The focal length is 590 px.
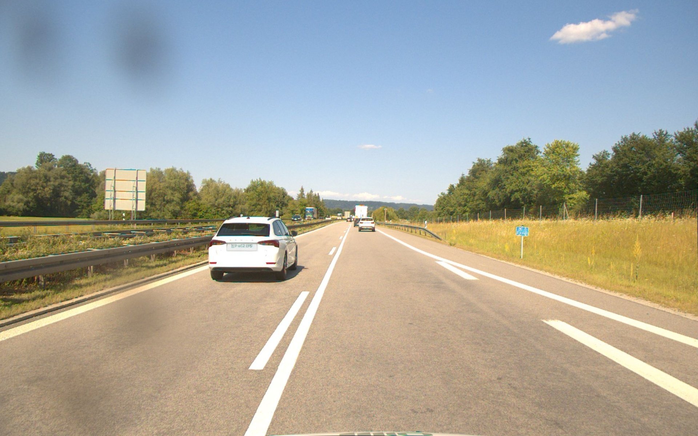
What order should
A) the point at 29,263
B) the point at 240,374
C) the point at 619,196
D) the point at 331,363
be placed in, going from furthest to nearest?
the point at 619,196 → the point at 29,263 → the point at 331,363 → the point at 240,374

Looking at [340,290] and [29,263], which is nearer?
[29,263]

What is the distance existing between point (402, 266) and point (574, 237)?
13.5 metres

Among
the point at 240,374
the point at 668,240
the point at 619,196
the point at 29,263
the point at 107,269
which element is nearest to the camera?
the point at 240,374

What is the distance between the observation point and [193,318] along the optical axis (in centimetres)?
882

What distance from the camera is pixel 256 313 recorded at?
9327mm

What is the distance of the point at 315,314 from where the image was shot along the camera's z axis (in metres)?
9.27

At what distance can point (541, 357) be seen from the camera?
6481 millimetres

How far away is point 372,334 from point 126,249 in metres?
8.12

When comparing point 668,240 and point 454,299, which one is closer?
point 454,299

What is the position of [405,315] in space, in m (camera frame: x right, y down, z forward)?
(0.78, 1.50, 9.13)

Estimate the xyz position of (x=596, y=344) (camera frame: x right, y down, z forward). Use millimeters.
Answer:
(2972, 1524, 7214)

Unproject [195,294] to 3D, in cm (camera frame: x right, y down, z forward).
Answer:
(-313, 149, 1151)

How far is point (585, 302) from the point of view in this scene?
1080cm

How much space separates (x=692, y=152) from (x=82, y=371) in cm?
6316

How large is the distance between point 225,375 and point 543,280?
10.7 metres

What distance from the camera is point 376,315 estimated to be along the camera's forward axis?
917cm

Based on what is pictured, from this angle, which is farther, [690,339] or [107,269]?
[107,269]

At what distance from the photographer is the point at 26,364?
6030mm

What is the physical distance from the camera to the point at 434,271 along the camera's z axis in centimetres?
1675

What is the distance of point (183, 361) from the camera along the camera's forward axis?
626 centimetres

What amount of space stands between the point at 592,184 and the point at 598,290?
6940 centimetres

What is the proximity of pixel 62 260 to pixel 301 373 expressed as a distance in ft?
22.2
